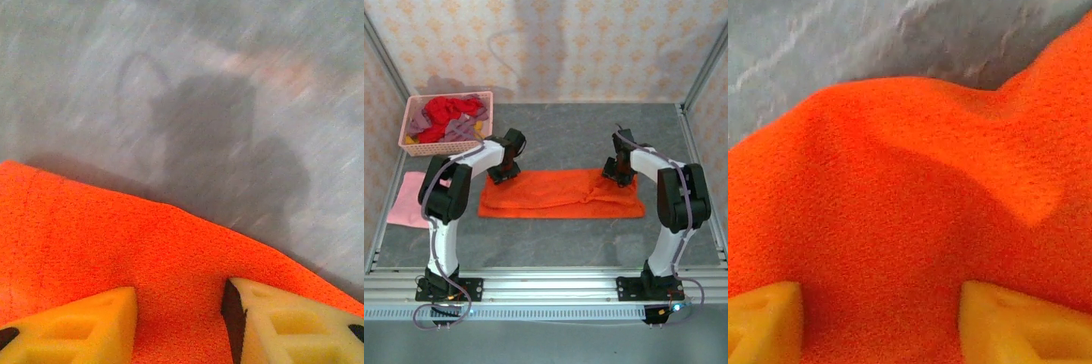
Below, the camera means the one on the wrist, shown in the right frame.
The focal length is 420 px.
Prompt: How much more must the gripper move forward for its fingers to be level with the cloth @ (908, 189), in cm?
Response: 0.5 cm

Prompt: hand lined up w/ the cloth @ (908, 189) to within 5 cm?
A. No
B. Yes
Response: B. Yes

